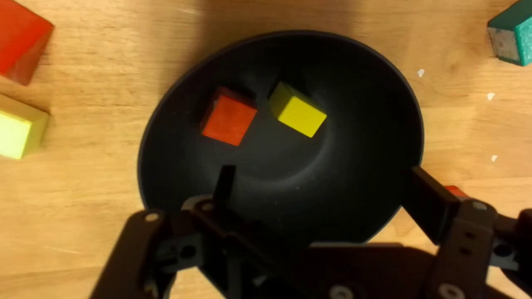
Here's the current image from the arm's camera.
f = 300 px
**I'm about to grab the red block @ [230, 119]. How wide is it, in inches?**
Approx. 1.1 inches.

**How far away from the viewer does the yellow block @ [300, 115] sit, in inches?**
Approx. 7.6 inches.

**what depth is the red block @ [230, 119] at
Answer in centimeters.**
Approx. 20.2 centimeters.

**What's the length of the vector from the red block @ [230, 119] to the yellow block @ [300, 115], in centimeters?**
Approx. 4.6 centimeters.

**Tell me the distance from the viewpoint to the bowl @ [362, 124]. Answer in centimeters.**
Approx. 21.7 centimeters.

